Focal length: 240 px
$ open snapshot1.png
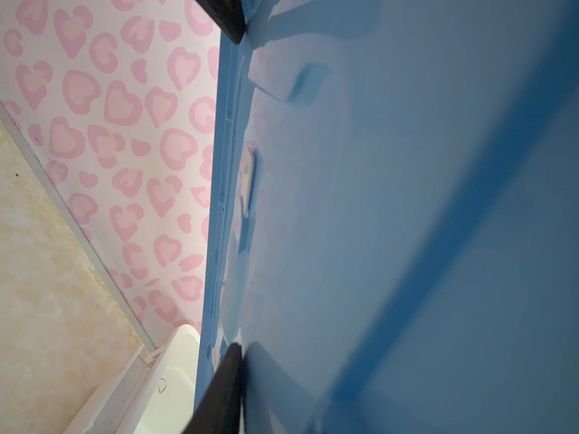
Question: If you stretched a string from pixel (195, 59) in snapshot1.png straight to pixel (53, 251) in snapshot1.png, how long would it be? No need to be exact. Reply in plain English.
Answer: Straight line: 39cm.

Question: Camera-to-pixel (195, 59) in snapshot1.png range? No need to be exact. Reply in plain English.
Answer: 41cm, roughly.

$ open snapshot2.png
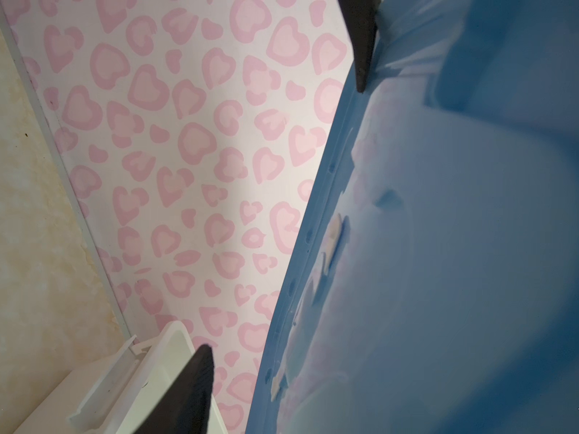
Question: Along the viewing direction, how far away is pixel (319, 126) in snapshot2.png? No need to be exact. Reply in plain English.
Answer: Approximately 46cm.

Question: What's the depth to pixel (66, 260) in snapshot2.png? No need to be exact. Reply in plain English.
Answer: Roughly 37cm from the viewpoint.

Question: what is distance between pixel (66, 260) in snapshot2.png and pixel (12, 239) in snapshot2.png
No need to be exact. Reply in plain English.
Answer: About 8cm.

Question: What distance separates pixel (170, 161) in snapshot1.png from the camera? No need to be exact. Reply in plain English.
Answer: Roughly 45cm from the viewpoint.

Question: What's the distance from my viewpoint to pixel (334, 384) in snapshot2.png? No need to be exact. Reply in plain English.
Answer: Approximately 9cm.

